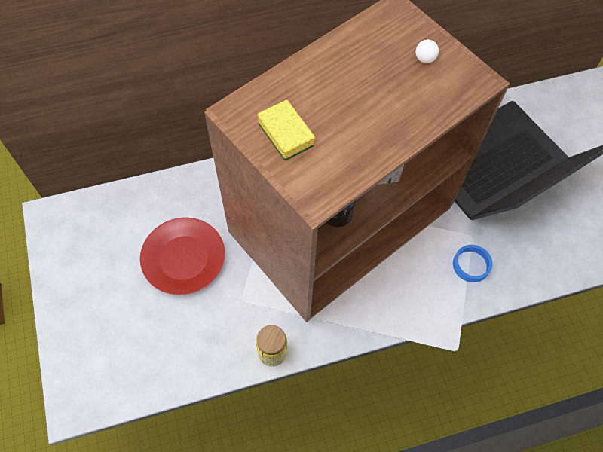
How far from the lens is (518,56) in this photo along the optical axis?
1957mm

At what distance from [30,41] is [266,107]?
59.0 centimetres

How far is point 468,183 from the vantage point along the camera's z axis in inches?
65.47

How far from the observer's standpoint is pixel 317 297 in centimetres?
151.7

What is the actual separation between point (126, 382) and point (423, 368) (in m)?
1.286

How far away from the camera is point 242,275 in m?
1.552

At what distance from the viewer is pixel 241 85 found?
5.583 ft

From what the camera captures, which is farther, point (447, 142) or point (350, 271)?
point (350, 271)

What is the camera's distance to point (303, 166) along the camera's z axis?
1.111 metres

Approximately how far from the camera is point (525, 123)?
1.752 metres

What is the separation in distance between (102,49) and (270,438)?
1.454 meters

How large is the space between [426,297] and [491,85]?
1.817ft

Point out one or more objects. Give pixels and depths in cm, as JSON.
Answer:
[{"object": "jar", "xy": [271, 345], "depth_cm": 136.5}, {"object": "ball", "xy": [426, 51], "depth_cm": 118.4}]

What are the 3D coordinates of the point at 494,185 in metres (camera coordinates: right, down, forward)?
(0.503, -0.105, 1.661)

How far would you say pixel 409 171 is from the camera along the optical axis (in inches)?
54.88

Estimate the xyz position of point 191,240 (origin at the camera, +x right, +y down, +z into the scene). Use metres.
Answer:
(-0.274, 0.037, 1.588)

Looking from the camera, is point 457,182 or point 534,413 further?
point 457,182

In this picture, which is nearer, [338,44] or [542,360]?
[338,44]
